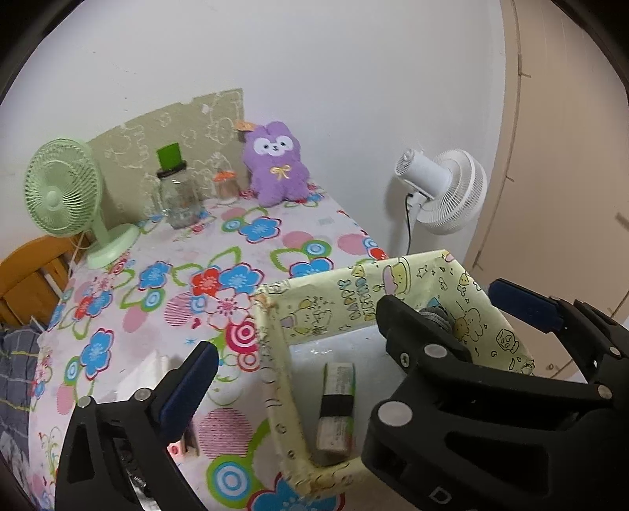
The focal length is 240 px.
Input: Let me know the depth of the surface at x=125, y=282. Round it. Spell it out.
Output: thirty-five centimetres
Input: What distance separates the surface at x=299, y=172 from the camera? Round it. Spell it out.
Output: fifty-one centimetres
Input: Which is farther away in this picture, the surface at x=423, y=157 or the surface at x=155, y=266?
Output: the surface at x=423, y=157
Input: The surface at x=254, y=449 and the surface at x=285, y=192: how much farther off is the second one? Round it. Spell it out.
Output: thirty-four centimetres
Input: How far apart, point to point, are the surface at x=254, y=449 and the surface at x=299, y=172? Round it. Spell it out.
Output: fifty-two centimetres
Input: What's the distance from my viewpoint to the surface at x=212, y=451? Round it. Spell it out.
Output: seventeen centimetres
